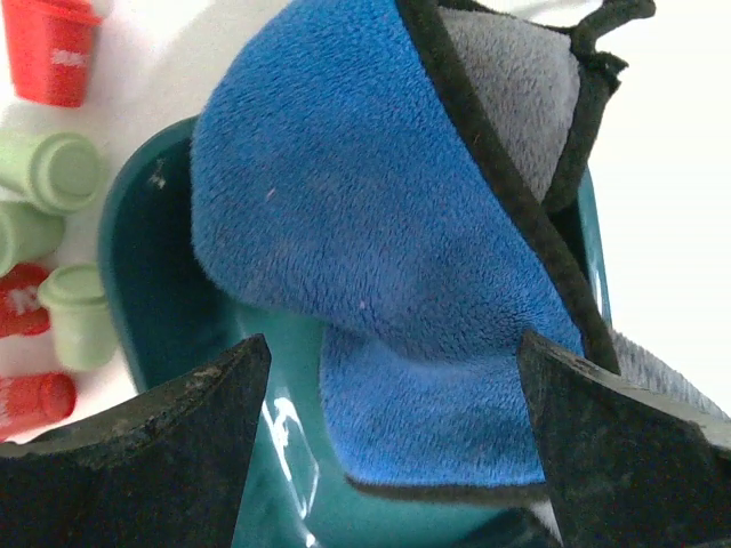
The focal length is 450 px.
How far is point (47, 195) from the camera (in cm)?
18.3
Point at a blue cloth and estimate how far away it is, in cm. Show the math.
Position in the image: (346, 210)
Endpoints: (247, 44), (496, 485)
Span in the image = sqrt((496 - 247)^2 + (485 - 44)^2) = 506 px
Actual span ≈ 15.0 cm
Depth = focal length * actual span / span in the image = 450 * 15.0 / 506 = 13.3 cm
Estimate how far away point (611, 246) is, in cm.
20.1
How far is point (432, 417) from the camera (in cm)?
14.9
